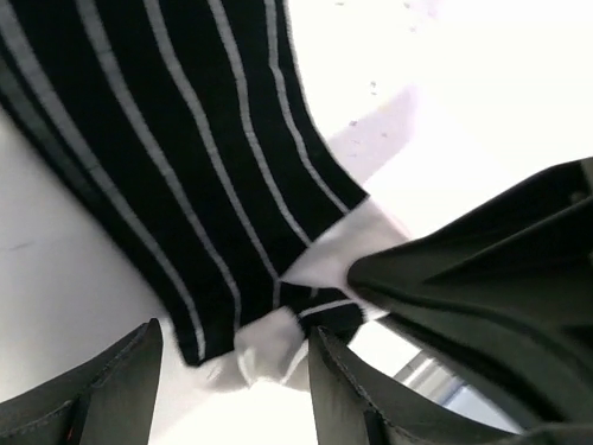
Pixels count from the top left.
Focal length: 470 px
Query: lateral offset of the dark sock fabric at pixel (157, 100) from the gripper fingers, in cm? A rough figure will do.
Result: The off-center distance of the dark sock fabric from the gripper centerline is 2 cm left.
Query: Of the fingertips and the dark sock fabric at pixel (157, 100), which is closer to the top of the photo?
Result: The dark sock fabric at pixel (157, 100) is closer to the top edge than the fingertips.
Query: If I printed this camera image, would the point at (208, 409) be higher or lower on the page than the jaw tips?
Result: In the camera image, the point at (208, 409) appears lower than the jaw tips.
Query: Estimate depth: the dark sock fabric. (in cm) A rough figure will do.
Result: The dark sock fabric has a depth from the camera of 13 cm.
